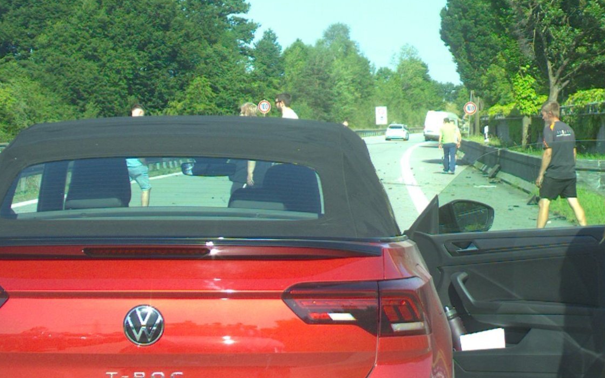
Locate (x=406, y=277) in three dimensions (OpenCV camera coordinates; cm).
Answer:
(30, 25, 529)

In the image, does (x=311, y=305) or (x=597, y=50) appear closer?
(x=311, y=305)

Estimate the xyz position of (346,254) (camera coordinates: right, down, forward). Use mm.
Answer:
(123, 184, 5248)

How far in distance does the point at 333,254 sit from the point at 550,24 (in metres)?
47.7

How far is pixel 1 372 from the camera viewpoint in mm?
5160

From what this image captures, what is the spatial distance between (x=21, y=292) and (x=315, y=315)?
81 centimetres

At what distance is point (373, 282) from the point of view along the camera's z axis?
5.22m

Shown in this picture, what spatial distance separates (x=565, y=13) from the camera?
51318 millimetres

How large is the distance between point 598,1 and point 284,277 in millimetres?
49515

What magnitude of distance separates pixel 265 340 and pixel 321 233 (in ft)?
1.21

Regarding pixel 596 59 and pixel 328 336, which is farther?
pixel 596 59

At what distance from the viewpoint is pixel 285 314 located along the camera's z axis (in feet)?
16.6

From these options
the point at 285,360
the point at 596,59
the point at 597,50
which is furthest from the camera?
the point at 597,50

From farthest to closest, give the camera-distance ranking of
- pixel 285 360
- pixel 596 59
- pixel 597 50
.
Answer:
pixel 597 50, pixel 596 59, pixel 285 360

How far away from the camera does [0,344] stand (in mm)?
5111

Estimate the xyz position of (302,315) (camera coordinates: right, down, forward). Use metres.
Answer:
(0.00, 0.35, 5.15)

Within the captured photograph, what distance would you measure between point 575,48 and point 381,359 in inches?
1918

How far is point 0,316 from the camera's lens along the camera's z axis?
16.8 feet

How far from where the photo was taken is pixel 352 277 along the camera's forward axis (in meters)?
5.20

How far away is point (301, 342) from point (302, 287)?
6.0 inches

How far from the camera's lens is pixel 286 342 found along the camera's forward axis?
5.09 meters

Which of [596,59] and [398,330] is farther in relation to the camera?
[596,59]

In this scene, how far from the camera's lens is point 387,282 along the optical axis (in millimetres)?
5230
